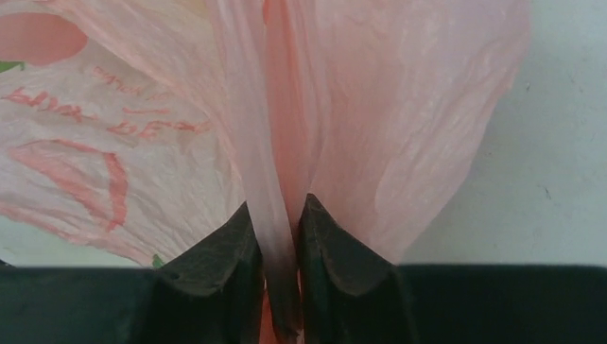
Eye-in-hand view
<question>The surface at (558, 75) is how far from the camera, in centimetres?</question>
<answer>Approximately 22.1 cm.</answer>
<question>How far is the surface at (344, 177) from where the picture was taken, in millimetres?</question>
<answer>221 mm or so.</answer>
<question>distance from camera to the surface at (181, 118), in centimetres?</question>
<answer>The depth is 25.8 cm.</answer>
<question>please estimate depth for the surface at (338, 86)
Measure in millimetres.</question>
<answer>Depth: 227 mm.</answer>
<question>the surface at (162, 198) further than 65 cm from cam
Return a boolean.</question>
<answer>False</answer>
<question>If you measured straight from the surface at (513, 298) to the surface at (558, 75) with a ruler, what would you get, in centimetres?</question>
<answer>I'd say 23.2 cm.</answer>
